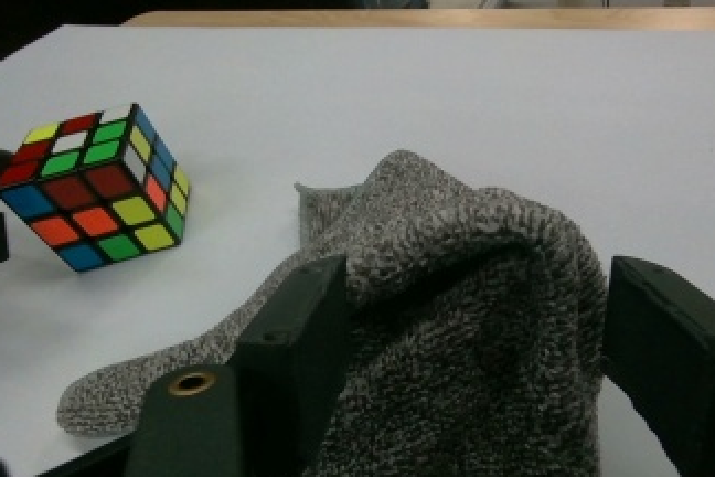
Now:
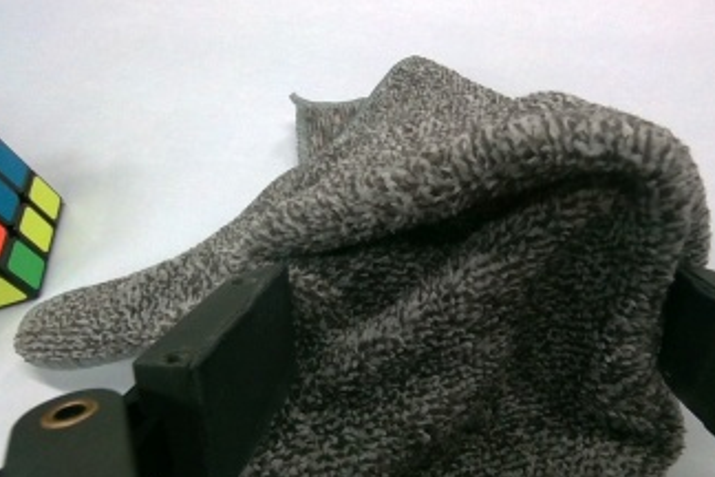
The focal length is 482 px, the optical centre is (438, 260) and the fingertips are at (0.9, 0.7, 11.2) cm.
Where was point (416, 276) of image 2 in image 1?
[385, 344]
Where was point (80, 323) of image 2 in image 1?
[113, 400]
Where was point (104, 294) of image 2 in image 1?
[133, 372]
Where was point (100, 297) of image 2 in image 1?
[130, 375]
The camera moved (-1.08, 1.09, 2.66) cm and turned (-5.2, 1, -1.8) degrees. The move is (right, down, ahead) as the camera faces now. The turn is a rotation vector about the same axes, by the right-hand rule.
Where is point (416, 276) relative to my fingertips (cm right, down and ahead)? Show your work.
In image 1: (385, 344)
Lens distortion: small
Corrected for the turn = (385, 344) rotated by (5.2, -1, 1.8) degrees = (375, 298)
Disparity in x = 375 - 416 = -41 px
Pixels from centre = 375 - 438 = -63 px
Depth = (focal length × move right - pixels from centre × move ahead) / disparity = (482 × (-1.08) - (-63) × 2.66) / (-41) = (-520.56 - (-167.58)) / (-41) = -352.98 / (-41) = 8.6 cm
Right of the camera = (x - centre x) × depth / focal length = (416 - 438) × 8.6 / 482 = -0.4 cm
Down from the camera = (y - centre y) × depth / focal length = (276 - 260) × 8.6 / 482 = 0.3 cm
Offset = (right, down, depth) - fingertips = (-0.4, 0.3, 8.6) - (0.9, 0.7, 11.2) = (-1.3, -0.4, -2.6) cm
Is that point where the fingertips would close? maybe
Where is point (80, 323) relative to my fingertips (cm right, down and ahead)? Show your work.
In image 1: (113, 400)
Lens distortion: small
Corrected for the turn = (113, 400) rotated by (5.2, -1, 1.8) degrees = (104, 345)
Disparity in x = 104 - 80 = 24 px
Pixels from centre = 104 - 438 = -334 px
Depth = (focal length × move right - pixels from centre × move ahead) / disparity = (482 × (-1.08) - (-334) × 2.66) / 24 = (-520.56 - (-888.44)) / 24 = 367.88 / 24 = 15.3 cm
Right of the camera = (x - centre x) × depth / focal length = (80 - 438) × 15.3 / 482 = -11.4 cm
Down from the camera = (y - centre y) × depth / focal length = (323 - 260) × 15.3 / 482 = 2.0 cm
Offset = (right, down, depth) - fingertips = (-11.4, 2.0, 15.3) - (0.9, 0.7, 11.2) = (-12.3, 1.3, 4.1) cm
Is that point where the fingertips would close? no
